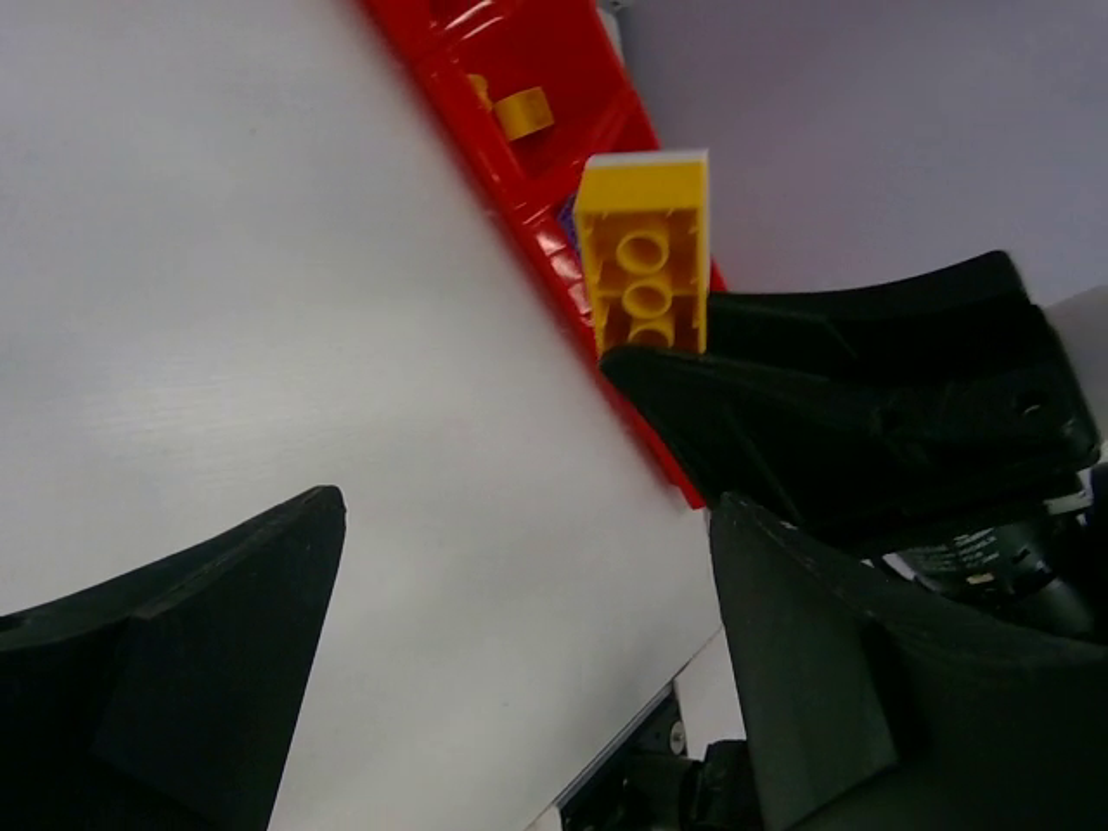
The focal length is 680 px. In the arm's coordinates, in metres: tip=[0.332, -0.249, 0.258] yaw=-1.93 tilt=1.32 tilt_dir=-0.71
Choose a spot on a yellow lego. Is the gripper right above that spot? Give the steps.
Yellow lego: at (641, 212)
Spot straight below the gripper: (86, 547)
Offset right in the image ~ 0.018 m
Offset up in the image ~ 0.074 m
Image right, in the arm's axes = (cos(yaw), sin(yaw)) = (cos(-1.93), sin(-1.93)) = (-0.352, -0.936)
Image up, in the arm's axes = (-sin(yaw), cos(yaw)) = (0.936, -0.352)
Move = offset right * image right + offset up * image up = 0.018 * (-0.352, -0.936) + 0.074 * (0.936, -0.352) = (0.063, -0.043) m
Goal = tip + move = (0.332, -0.249) + (0.063, -0.043) = (0.395, -0.292) m
Distance to move = sqrt(0.063**2 + (-0.043)**2) = 0.076 m
Lined up (within 0.02 m)? 0.076 >= 0.02, so no
